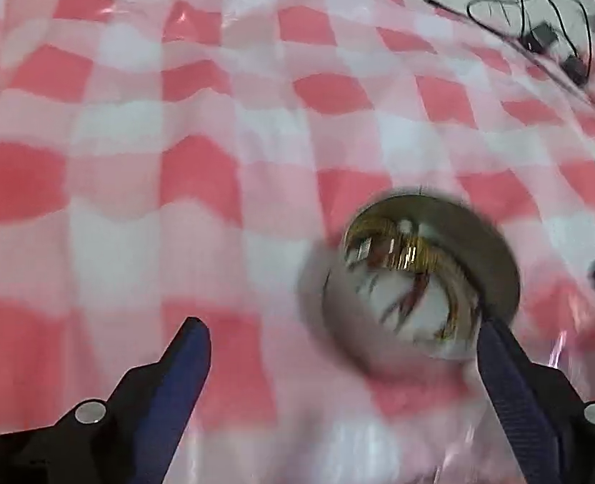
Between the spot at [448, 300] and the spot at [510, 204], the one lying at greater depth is the spot at [510, 204].
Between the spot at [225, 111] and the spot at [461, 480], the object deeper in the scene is the spot at [225, 111].
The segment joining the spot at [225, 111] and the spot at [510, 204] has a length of 0.215 metres.
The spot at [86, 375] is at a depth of 0.150 metres.
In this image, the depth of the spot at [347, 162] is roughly 0.294 metres.
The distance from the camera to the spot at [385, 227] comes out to 0.246 metres.
